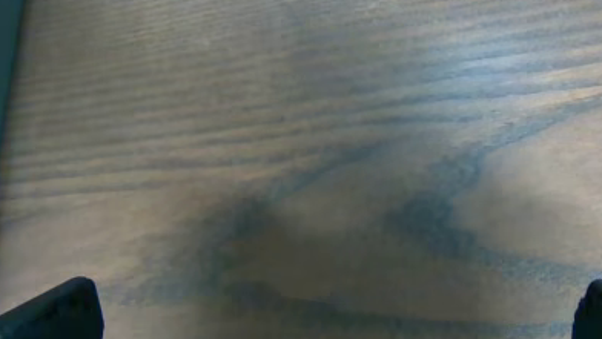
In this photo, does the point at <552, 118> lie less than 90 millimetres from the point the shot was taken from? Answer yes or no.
No
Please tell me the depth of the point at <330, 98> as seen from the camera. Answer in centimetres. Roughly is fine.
~21 centimetres
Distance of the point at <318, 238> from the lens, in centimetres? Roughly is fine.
~19 centimetres
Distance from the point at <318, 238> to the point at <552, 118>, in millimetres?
~103 millimetres
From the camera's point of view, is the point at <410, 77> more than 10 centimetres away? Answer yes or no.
Yes
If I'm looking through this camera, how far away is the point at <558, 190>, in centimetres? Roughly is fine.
~18 centimetres
